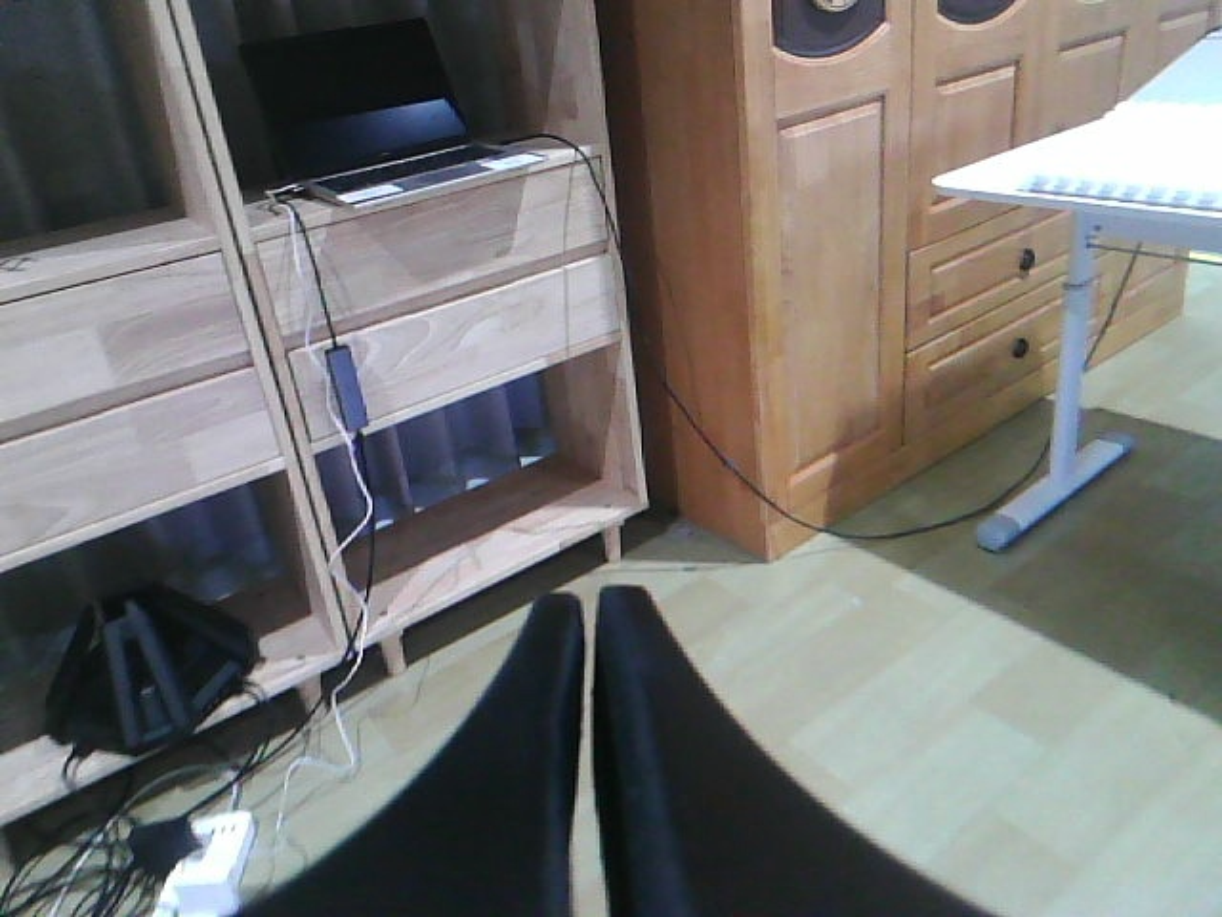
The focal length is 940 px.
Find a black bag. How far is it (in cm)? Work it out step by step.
Pixel: (144, 660)
Opposite edges: (69, 647), (213, 709)
Size in pixels = √((213 - 69)² + (709 - 647)²) = 157 px
Real size ≈ 22.7 cm
Depth = focal length · real size / size in pixels = 940 · 22.7 / 157 = 135.9 cm
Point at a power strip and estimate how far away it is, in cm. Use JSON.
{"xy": [201, 870], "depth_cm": 120.2}
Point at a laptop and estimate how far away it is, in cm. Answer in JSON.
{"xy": [373, 115], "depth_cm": 142.5}
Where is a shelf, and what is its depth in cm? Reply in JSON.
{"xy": [449, 325], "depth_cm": 140.0}
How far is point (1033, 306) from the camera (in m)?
2.089
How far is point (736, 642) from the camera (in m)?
1.505
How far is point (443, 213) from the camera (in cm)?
133.8
